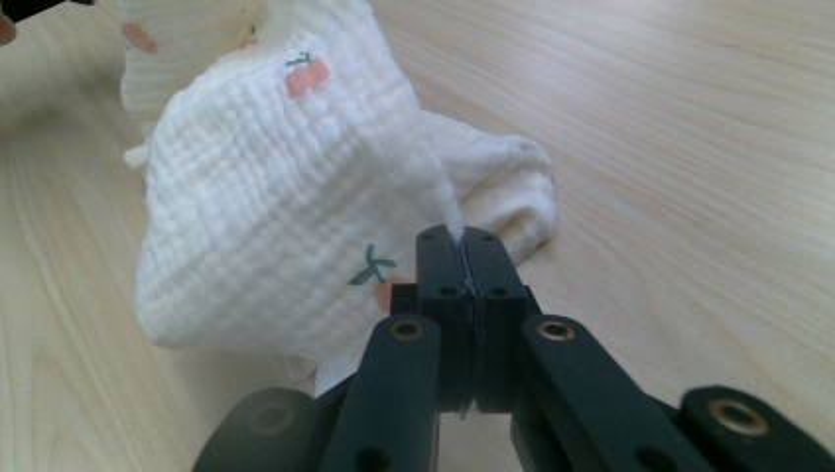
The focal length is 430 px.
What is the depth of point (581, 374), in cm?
5.8
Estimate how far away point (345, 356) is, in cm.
12.6
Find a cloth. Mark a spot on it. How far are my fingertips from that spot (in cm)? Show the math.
Where the fingertips would meet: at (450, 260), depth ≈ 11.2 cm
Cloth: at (306, 168), depth ≈ 10.1 cm
Ahead = object depth − fingertip depth = 10.1 − 11.2 = -1.1 cm
Right of the fingertips ≈ -3.5 cm
Down from the fingertips ≈ -2.2 cm
Straight-line distance = √(ahead² + right² + down²) = √((-1.1)² + (-3.5)² + (-2.2)²) = 4.3 cm
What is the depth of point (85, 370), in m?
0.163
